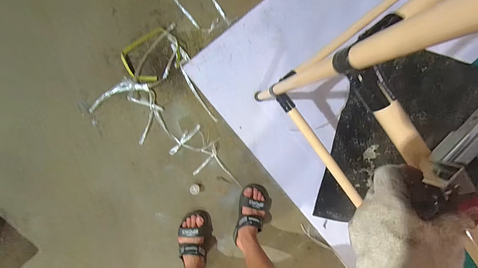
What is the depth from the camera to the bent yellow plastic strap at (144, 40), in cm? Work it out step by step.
Edges: (159, 27), (133, 77)
Real size across the view ≈ 19.9 cm
Apparent size = √((159 − 133)² + (77 − 27)²) = 56 px
Focal length ≈ 230 px
Distance = focal length × real size / apparent size = 230 × 19.9 / 56 = 81.7 cm
